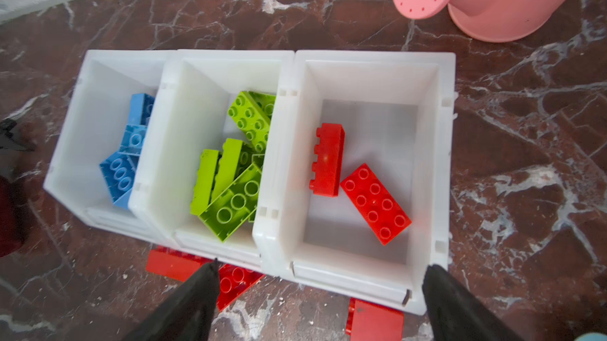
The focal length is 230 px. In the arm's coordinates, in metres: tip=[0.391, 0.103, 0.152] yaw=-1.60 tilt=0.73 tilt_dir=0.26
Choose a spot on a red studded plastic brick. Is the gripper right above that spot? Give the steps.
Red studded plastic brick: pixel (238, 278)
Where the gripper would land: (350, 230)
Error right in the image ≈ -0.109 m
Error up in the image ≈ -0.042 m
Image right, in the arm's axes = (cos(yaw), sin(yaw)) = (cos(-1.60), sin(-1.60)) = (-0.029, -1.000)
Image up, in the arm's axes = (-sin(yaw), cos(yaw)) = (1.000, -0.029)
Move = error right * image right + error up * image up = -0.109 * (-0.029, -1.000) + (-0.042) * (1.000, -0.029) = (-0.039, 0.110) m
Target = tip + move = (0.391, 0.103) + (-0.039, 0.110) = (0.352, 0.213) m
Length of the move = sqrt((-0.039)^2 + 0.110^2) = 0.117 m
Lined up (within 0.02 m)? 0.117 >= 0.02, so no
